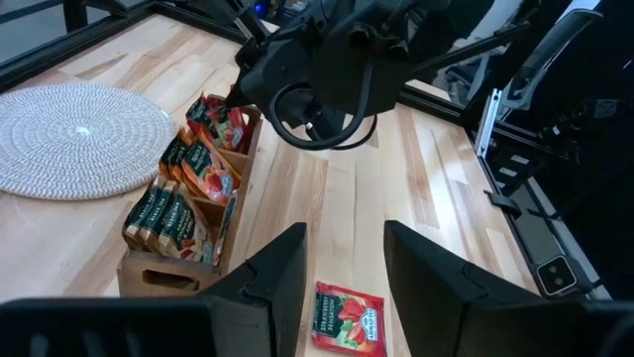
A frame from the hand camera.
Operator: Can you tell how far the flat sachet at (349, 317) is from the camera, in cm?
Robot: 31.2 cm
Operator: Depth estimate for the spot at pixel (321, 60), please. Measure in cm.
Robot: 20.2 cm
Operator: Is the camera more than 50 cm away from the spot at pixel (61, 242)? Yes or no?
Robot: No
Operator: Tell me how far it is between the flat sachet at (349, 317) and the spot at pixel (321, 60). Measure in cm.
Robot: 23.8 cm
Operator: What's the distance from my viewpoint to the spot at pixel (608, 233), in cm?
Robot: 207.3 cm
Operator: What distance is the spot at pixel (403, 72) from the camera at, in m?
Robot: 0.203 m
